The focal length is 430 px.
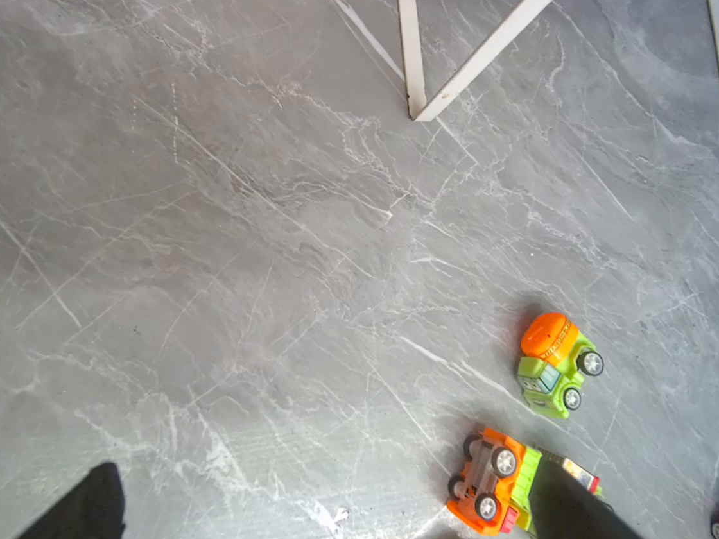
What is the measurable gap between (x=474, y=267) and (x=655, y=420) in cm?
16.3

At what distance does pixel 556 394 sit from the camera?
24.9 centimetres

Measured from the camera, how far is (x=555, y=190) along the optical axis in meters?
0.296

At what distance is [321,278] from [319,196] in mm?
43

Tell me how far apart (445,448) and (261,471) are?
0.103 m

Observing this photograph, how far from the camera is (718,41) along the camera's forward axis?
0.365m

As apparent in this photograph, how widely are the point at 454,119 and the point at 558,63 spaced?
0.321 feet

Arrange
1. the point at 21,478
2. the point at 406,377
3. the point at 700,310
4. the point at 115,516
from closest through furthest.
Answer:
the point at 115,516 → the point at 21,478 → the point at 406,377 → the point at 700,310

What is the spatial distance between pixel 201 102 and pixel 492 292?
19.8cm

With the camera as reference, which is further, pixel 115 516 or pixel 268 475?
pixel 268 475

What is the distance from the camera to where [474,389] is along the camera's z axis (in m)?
0.263

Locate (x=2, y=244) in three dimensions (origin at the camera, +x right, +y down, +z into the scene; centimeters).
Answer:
(-16.4, -1.1, 18.7)

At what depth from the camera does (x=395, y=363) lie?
0.248 metres

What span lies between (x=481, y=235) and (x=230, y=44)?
0.182 m

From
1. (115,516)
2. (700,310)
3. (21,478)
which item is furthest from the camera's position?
(700,310)

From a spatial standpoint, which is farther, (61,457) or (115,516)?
(61,457)

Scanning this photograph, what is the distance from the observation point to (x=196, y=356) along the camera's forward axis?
21.2 centimetres

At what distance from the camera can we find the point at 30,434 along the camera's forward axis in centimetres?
18.7

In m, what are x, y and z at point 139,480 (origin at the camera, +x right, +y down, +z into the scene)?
(-0.103, 0.092, 0.200)

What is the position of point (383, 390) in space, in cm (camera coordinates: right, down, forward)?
(1.2, 6.2, 24.4)

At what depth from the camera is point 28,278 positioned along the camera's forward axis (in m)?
0.190

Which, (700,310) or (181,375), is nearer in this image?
(181,375)

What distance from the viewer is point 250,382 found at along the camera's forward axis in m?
0.220
